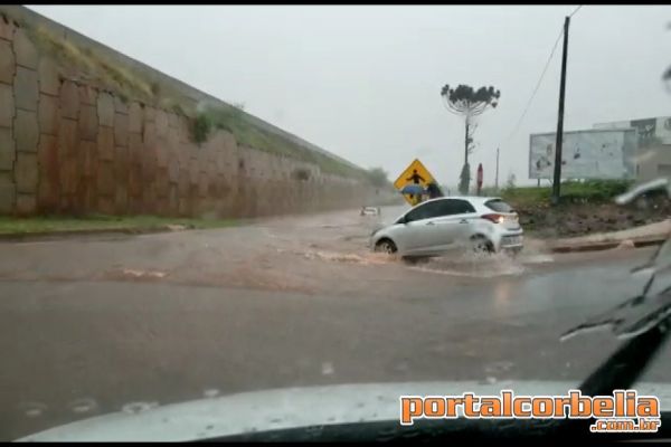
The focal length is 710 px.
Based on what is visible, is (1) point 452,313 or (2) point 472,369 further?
(1) point 452,313

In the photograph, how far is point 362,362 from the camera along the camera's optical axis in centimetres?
572

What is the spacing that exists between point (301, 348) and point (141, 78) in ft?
68.4

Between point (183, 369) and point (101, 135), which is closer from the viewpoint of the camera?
point (183, 369)

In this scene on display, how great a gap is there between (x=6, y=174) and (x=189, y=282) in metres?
8.29

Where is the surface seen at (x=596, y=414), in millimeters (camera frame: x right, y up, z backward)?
(1047, -765, -2865)

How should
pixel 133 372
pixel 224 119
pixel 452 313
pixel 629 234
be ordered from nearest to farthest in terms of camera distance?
1. pixel 133 372
2. pixel 452 313
3. pixel 629 234
4. pixel 224 119

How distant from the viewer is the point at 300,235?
20938mm

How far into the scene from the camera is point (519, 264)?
42.2 feet

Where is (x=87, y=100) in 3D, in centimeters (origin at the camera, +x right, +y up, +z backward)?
(-692, 345, -1995)

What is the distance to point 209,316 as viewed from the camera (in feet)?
25.2

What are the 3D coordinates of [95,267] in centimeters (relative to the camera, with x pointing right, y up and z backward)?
(-366, -67, -1089)

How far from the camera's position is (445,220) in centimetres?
1334

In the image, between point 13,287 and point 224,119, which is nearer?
point 13,287

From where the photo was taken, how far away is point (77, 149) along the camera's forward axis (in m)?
19.3

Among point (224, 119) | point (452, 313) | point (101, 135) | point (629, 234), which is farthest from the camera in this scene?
point (224, 119)

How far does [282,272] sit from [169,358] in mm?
5591

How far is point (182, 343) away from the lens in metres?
6.34

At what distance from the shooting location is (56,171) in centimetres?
1817

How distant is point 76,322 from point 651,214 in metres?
9.22

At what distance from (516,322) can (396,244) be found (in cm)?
664

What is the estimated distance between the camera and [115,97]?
21703 mm

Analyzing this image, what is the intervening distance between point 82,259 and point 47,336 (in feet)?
17.0
